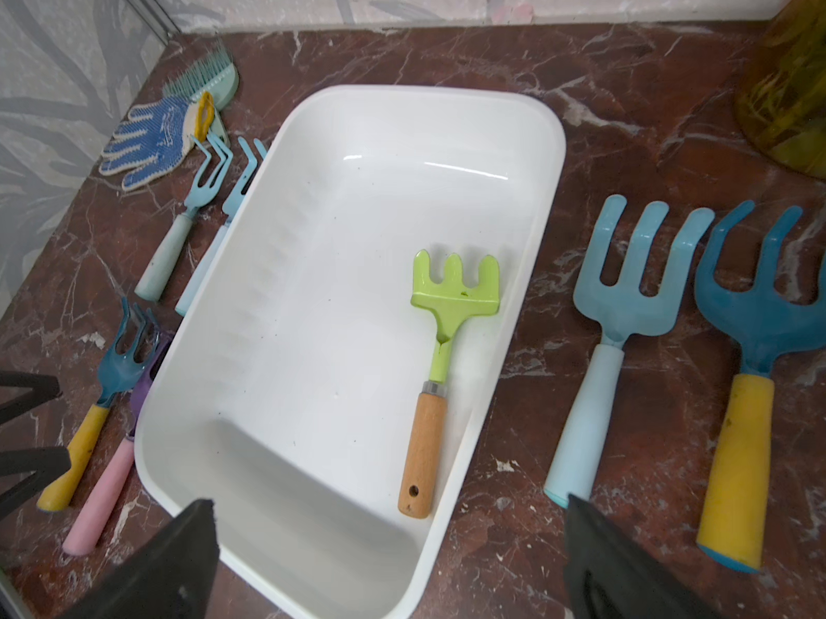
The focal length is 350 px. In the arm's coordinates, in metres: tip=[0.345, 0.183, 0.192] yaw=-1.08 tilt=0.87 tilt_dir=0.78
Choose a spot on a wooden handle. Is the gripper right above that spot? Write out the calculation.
Wooden handle: pixel (430, 412)
Going straight down, the gripper lands at: (452, 485)
Offset right in the picture ≈ -0.021 m
Offset up in the picture ≈ 0.042 m
Picture right, in the arm's axes = (cos(yaw), sin(yaw)) = (cos(-1.08), sin(-1.08)) = (0.471, -0.882)
Picture up, in the arm's axes = (-sin(yaw), cos(yaw)) = (0.882, 0.471)
Move = offset right × picture right + offset up × picture up = -0.021 × (0.471, -0.882) + 0.042 × (0.882, 0.471) = (0.027, 0.038) m
New position = tip + move = (0.345, 0.183) + (0.027, 0.038) = (0.372, 0.221) m
Length of the move = √(0.027² + 0.038²) = 0.047 m
Lined up (within 0.02 m)? 0.047 ≥ 0.02, so no
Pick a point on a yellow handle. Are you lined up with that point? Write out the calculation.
Yellow handle: pixel (732, 525)
Going straight down, the gripper lands at: (452, 485)
Offset right in the picture ≈ 0.144 m
Offset up in the picture ≈ -0.018 m
Picture right, in the arm's axes = (cos(yaw), sin(yaw)) = (cos(-1.08), sin(-1.08)) = (0.471, -0.882)
Picture up, in the arm's axes = (-sin(yaw), cos(yaw)) = (0.882, 0.471)
Move = offset right × picture right + offset up × picture up = 0.144 × (0.471, -0.882) + (-0.018) × (0.882, 0.471) = (0.052, -0.135) m
New position = tip + move = (0.345, 0.183) + (0.052, -0.135) = (0.397, 0.048) m
Length of the move = √(0.052² + (-0.135)²) = 0.145 m
Lined up (within 0.02 m)? 0.145 ≥ 0.02, so no
